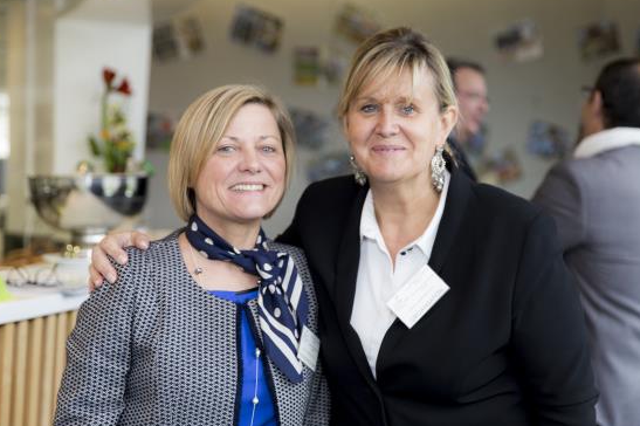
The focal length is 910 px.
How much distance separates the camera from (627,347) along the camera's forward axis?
2.63m

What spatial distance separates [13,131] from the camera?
15.3 feet

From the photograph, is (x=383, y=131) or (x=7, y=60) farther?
(x=7, y=60)

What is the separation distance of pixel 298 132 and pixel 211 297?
5.18 m

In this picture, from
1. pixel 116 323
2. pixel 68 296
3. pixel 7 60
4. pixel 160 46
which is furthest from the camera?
pixel 160 46

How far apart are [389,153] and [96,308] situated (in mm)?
626

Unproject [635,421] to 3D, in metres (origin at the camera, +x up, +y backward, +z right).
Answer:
(-0.60, -2.61, 0.91)

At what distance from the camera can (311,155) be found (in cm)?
688

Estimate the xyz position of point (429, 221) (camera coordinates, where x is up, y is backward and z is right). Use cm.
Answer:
(-2, -182, 22)

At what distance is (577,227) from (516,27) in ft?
15.8

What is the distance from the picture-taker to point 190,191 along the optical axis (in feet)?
6.00

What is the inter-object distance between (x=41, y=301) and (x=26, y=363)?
0.19 meters

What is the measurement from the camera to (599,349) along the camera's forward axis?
2.64 metres

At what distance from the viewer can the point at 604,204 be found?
8.51 ft

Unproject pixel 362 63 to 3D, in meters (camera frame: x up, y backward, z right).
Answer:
(0.30, -1.82, 0.08)

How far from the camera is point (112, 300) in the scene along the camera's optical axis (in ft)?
5.37

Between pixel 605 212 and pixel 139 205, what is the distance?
2.09 metres

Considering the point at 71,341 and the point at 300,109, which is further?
the point at 300,109

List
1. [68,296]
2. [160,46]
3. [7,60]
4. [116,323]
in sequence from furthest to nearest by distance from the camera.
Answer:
[160,46] → [7,60] → [68,296] → [116,323]

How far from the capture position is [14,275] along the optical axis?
9.25ft

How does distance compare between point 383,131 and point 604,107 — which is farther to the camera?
point 604,107

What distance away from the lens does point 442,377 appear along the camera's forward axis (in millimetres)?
1700

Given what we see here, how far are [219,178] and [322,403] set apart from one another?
52 centimetres
